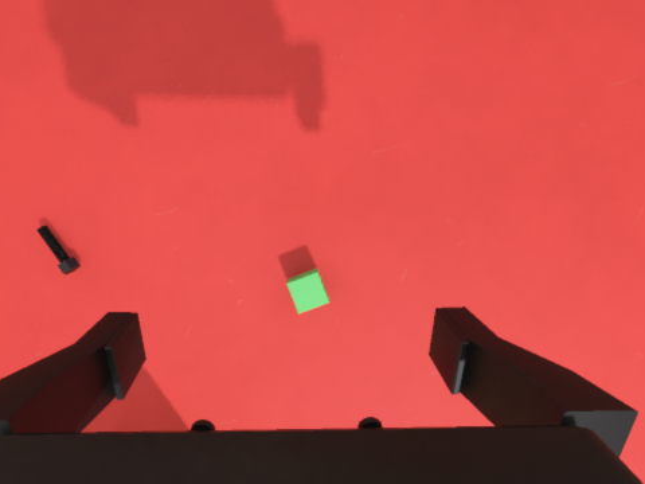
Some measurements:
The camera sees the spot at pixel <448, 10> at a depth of 26.7 centimetres.
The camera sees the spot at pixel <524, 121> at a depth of 27.2 centimetres.
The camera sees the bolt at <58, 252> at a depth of 25.4 centimetres.
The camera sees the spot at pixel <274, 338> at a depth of 27.1 centimetres.
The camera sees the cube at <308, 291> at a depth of 24.7 centimetres.
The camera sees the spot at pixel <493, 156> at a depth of 27.2 centimetres.
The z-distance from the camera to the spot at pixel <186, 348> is 26.9 centimetres.
